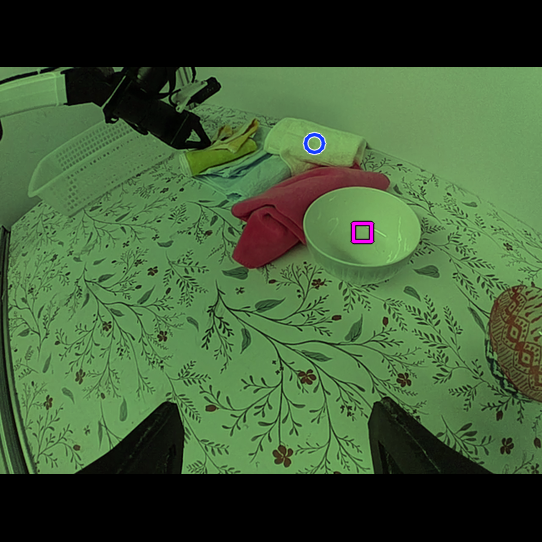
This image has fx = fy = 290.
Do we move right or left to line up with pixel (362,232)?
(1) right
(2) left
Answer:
1
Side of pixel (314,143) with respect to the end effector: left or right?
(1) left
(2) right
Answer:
2
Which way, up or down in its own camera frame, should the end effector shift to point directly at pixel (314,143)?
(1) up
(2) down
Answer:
1
